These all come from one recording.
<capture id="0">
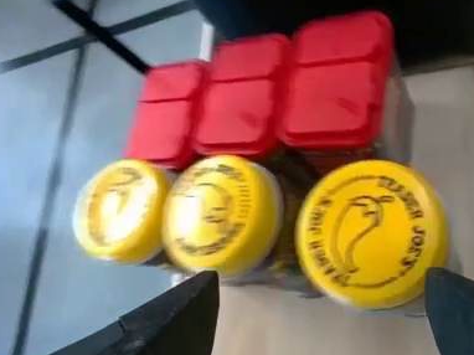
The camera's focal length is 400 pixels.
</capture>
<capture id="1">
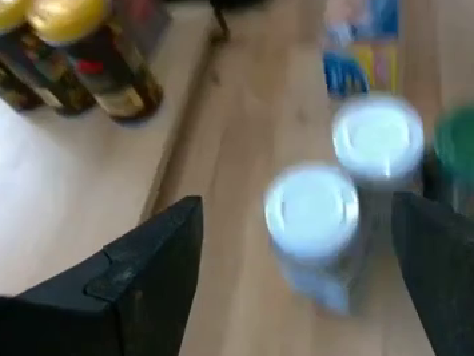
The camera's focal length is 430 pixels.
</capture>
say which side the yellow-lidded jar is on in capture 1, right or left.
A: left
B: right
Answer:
A
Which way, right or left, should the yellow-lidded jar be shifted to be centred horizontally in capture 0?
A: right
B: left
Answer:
B
